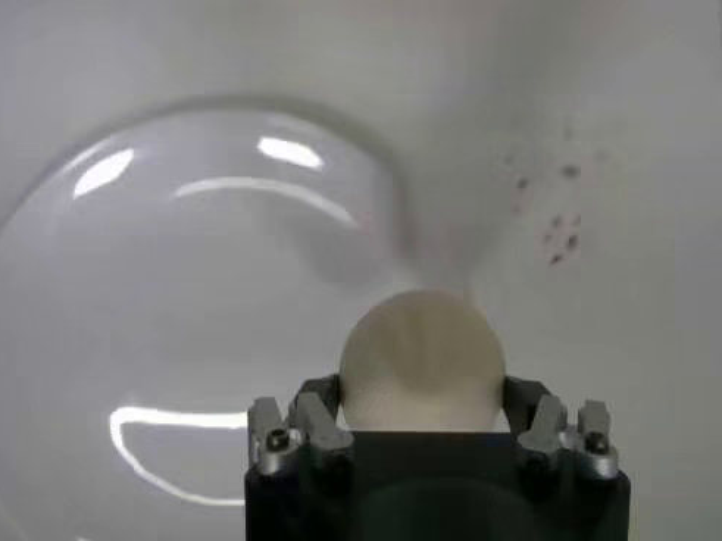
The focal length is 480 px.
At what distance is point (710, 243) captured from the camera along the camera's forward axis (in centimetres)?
36.2

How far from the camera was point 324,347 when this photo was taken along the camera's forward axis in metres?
0.341

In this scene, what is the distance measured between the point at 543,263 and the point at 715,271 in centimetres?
14.5

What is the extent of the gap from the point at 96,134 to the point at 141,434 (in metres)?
0.204

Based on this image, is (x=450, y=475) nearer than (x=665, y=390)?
Yes

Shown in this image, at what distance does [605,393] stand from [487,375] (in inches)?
7.51

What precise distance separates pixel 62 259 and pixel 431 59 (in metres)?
0.287

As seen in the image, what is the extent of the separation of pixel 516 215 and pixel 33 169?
337 mm

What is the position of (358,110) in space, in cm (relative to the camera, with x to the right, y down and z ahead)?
(-0.1, -11.5, 35.0)

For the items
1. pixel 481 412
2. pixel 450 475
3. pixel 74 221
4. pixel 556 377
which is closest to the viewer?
pixel 450 475

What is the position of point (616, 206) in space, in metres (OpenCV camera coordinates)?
(0.200, -0.050, 0.360)

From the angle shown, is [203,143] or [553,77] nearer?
[203,143]

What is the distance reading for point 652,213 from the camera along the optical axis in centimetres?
36.1

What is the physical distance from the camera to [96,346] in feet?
1.076

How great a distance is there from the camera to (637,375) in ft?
1.172

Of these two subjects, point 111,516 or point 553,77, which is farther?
point 553,77

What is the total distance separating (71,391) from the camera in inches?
12.78

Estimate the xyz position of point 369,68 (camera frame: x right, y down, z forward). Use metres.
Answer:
(0.007, -0.147, 0.351)

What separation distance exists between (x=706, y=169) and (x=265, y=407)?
0.387 meters

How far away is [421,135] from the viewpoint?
35.2cm

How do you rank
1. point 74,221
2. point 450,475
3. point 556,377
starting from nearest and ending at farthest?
point 450,475 → point 74,221 → point 556,377

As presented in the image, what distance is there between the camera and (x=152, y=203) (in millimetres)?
331

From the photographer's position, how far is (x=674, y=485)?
0.355 meters
